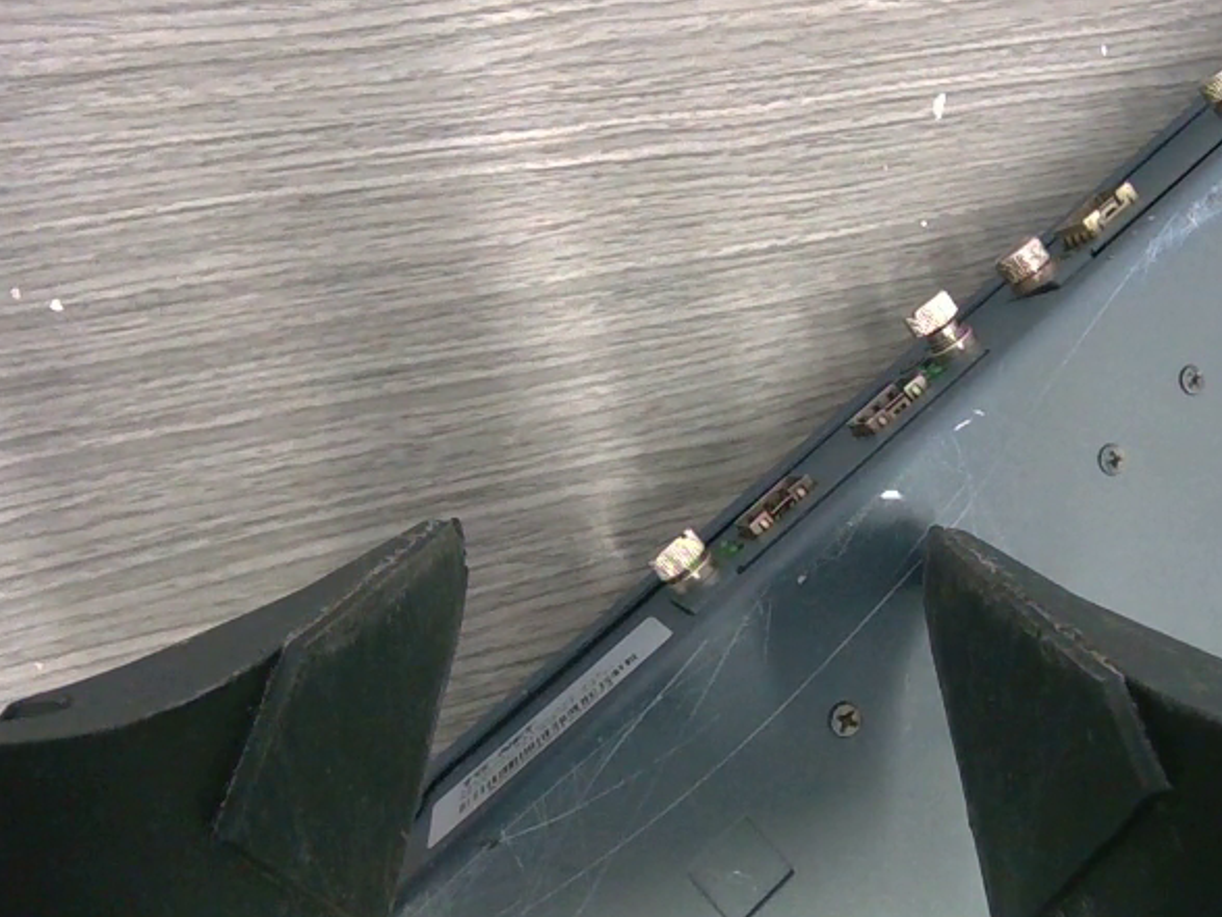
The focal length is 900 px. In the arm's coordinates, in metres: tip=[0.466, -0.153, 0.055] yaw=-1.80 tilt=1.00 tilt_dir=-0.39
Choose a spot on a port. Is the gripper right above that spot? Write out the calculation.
Port: at (776, 504)
Spot straight below the gripper: (679, 545)
Gap right in the image ≈ 0.018 m
Gap up in the image ≈ 0.007 m
Image right, in the arm's axes = (cos(yaw), sin(yaw)) = (cos(-1.80), sin(-1.80)) = (-0.227, -0.974)
Image up, in the arm's axes = (-sin(yaw), cos(yaw)) = (0.974, -0.227)
Move = gap right × image right + gap up × image up = 0.018 × (-0.227, -0.974) + 0.007 × (0.974, -0.227) = (0.003, -0.019) m
Target = tip + move = (0.466, -0.153) + (0.003, -0.019) = (0.469, -0.172) m
Distance to move = √(0.003² + (-0.019)²) = 0.019 m
Lined up (within 0.02 m)? 0.019 < 0.02, so yes
